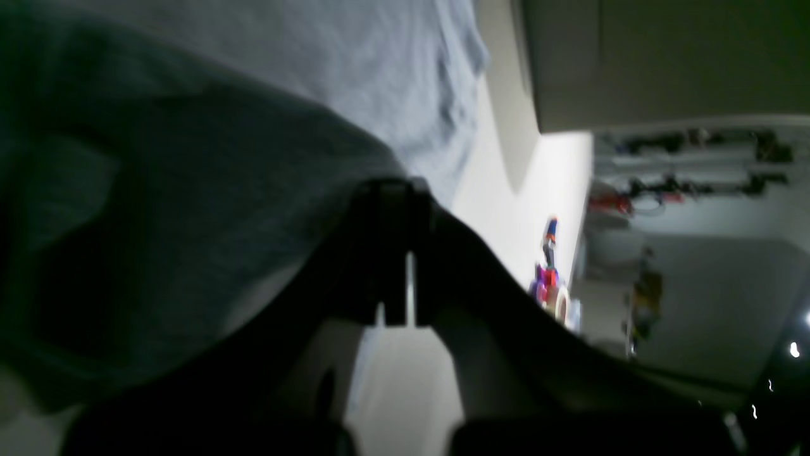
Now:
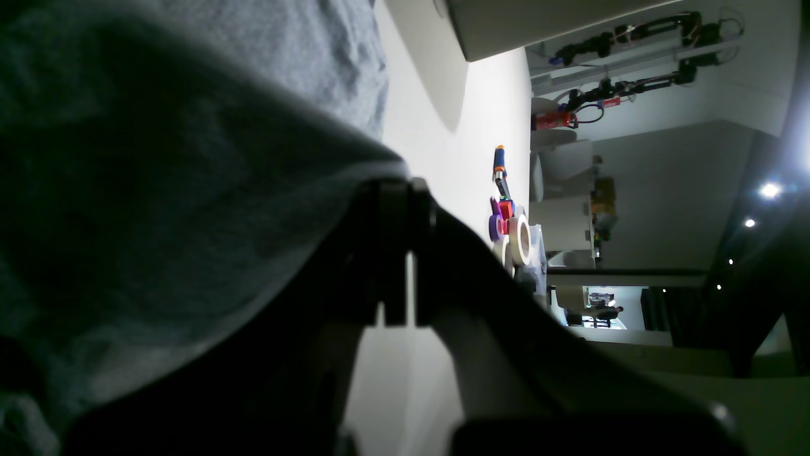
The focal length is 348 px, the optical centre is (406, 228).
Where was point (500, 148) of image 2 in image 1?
[554, 218]
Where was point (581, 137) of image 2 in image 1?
[633, 225]
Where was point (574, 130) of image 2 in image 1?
[627, 218]
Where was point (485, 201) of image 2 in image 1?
[531, 266]
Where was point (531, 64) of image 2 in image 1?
[596, 148]
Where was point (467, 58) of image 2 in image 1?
[540, 131]
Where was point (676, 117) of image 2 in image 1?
[739, 227]
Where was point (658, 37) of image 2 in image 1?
[731, 146]
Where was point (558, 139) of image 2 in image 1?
[608, 222]
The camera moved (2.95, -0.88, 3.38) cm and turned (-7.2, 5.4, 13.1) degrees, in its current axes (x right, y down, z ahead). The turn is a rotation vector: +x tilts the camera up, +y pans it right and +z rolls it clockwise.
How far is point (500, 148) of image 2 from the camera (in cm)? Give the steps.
Match in image 1: (554, 218)
Lens distortion: small
Without the rotation = (554, 218) rotated by (7.2, -5.4, -13.1) degrees = (508, 146)
Parallax in x = 508 - 500 = 8 px, too small to triangulate
Depth by eye ≈ 77.7 cm
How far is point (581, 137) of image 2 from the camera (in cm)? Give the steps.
Match in image 1: (633, 225)
Lens distortion: small
Without the rotation = (633, 225) rotated by (7.2, -5.4, -13.1) degrees = (581, 137)
Parallax in x = 581 - 581 = 0 px, too small to triangulate
Depth by eye ≈ 383.2 cm
